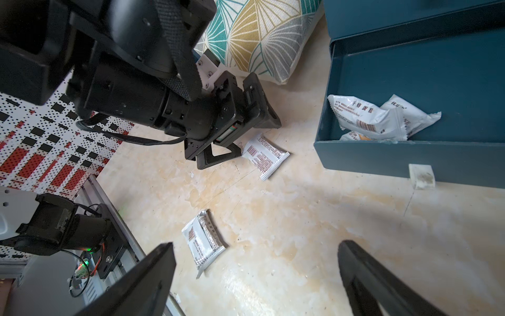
In the plane at right angles to the fingers, the tool must move to align with the pulled-out bottom drawer seen at (437, 68) by 0.23 m to the right and 0.08 m up.
Along the gripper's pointing direction, the pulled-out bottom drawer seen at (437, 68) lies ahead of the fingertips by 0.19 m.
